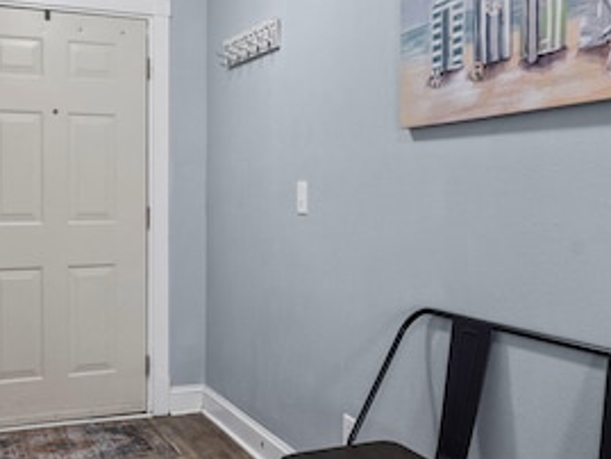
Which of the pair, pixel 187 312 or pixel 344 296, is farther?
pixel 187 312

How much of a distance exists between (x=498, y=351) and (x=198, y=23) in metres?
2.69

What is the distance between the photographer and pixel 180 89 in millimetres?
4026

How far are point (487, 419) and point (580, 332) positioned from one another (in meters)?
0.41

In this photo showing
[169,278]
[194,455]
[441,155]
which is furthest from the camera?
[169,278]

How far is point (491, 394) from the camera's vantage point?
2.02 meters

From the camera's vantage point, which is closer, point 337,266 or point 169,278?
point 337,266

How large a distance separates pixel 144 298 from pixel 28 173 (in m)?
0.85

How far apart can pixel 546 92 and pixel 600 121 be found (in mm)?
160

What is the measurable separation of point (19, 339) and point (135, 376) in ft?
1.99

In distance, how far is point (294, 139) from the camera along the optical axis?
10.1ft

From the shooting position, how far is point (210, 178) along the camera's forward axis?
404cm

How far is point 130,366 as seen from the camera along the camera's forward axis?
3988 mm

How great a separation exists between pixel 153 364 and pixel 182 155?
1085 mm

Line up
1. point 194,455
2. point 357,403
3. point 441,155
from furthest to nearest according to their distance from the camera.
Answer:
1. point 194,455
2. point 357,403
3. point 441,155

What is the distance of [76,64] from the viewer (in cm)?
378

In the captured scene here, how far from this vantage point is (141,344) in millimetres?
4012

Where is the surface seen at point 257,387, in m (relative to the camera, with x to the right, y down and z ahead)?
(-0.21, 0.69, 3.44)

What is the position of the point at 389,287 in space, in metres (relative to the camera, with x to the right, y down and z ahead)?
(0.26, 0.18, 2.45)

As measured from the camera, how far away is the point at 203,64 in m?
4.06

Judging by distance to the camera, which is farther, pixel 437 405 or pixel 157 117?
pixel 157 117

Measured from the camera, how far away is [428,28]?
2.20 metres

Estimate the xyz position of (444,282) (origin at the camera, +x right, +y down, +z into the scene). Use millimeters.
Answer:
(384, 147, 2200)
